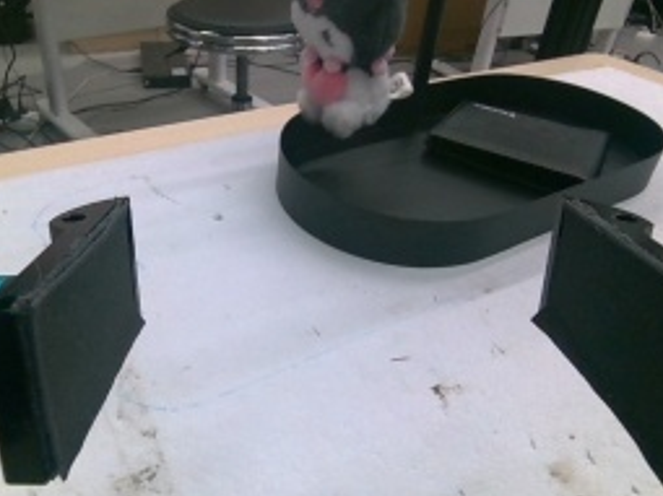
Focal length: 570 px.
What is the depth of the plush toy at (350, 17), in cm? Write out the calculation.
Physical span ≈ 6.5 cm
Opposite edges: (292, 4), (401, 30)
Span in pixels = √((401 − 292)² + (30 − 4)²) = 112 px
Depth = focal length × physical span ÷ span in pixels = 570 × 6.5 ÷ 112 = 33.1 cm
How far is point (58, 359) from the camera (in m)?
0.074
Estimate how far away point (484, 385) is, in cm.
23.5
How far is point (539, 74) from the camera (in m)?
0.597
